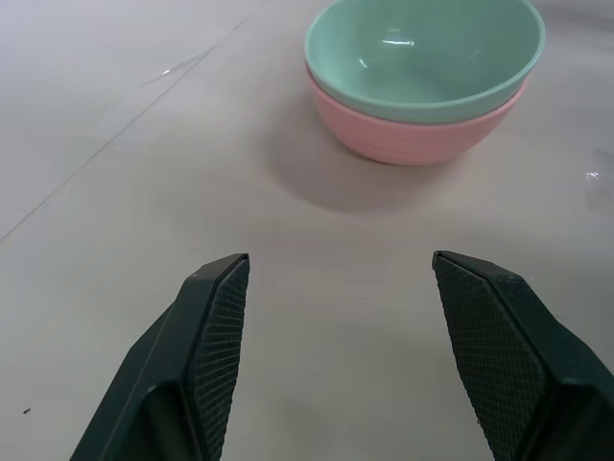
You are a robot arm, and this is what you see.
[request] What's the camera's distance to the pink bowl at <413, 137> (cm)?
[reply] The pink bowl at <413, 137> sits about 19.7 centimeters away.
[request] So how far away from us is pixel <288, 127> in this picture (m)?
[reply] Roughly 0.280 meters from the viewpoint.
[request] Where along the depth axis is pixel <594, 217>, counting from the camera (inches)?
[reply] About 8.6 inches.
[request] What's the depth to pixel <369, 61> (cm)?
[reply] Approximately 27.4 centimeters.
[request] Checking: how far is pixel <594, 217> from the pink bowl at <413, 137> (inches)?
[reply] My estimate is 4.8 inches.
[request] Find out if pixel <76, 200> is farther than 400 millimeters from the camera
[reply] no
